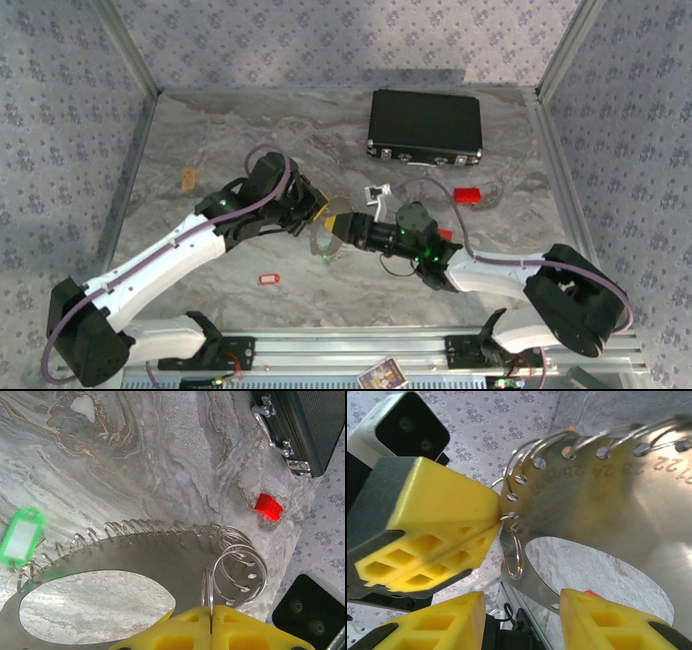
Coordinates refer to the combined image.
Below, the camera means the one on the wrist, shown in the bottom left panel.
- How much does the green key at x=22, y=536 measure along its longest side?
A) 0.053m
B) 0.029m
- A
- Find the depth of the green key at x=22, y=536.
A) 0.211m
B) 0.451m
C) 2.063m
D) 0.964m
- A
